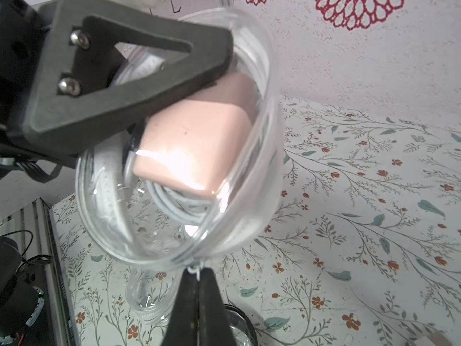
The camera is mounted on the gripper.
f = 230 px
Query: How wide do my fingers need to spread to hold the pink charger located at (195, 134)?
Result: 37 millimetres
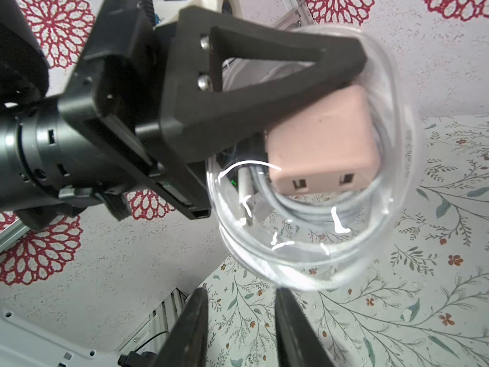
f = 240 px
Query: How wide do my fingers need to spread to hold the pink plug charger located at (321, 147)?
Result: 38 millimetres
